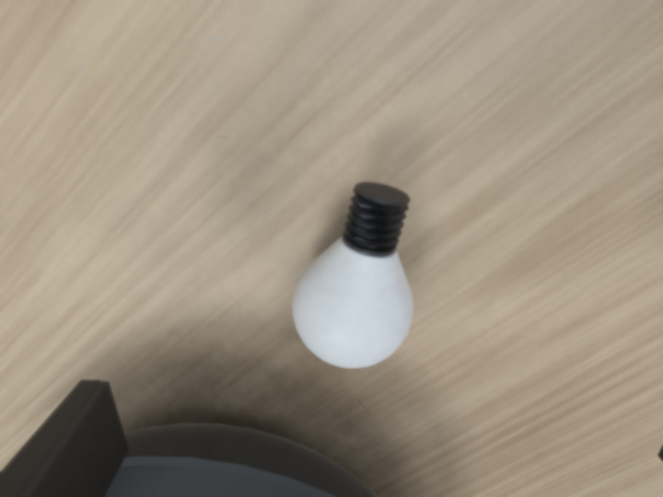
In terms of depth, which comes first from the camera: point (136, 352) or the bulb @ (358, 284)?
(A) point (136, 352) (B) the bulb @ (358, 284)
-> B
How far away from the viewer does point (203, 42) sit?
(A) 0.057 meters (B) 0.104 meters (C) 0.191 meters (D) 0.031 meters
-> B
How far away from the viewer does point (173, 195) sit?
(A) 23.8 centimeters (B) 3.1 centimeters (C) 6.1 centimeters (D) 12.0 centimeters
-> D
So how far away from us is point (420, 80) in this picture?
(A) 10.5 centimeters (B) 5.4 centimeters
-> A
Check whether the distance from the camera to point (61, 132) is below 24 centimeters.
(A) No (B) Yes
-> B
